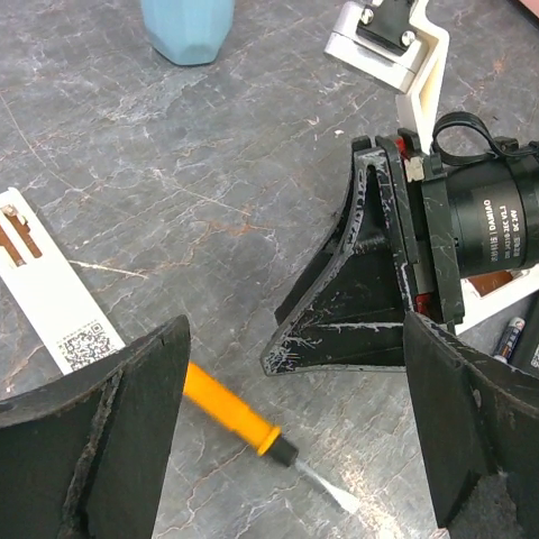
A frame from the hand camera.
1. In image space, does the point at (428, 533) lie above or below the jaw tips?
below
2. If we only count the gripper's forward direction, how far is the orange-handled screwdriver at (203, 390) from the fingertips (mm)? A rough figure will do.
30
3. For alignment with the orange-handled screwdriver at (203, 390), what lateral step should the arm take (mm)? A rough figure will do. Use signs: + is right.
-54
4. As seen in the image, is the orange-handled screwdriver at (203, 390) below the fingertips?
yes
